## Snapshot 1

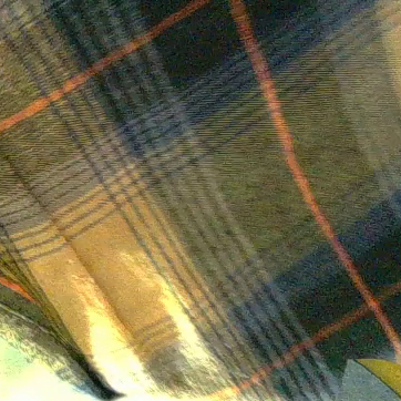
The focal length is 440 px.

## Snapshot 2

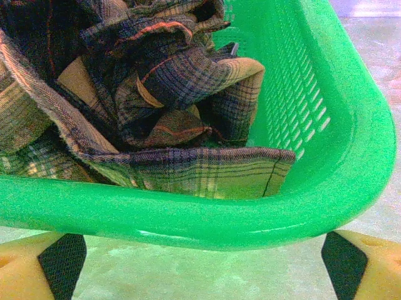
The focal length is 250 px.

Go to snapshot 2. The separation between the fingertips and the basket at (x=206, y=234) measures 24 millimetres.
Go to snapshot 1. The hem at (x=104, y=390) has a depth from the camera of 143 millimetres.
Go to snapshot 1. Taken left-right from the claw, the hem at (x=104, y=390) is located 17 millimetres left.
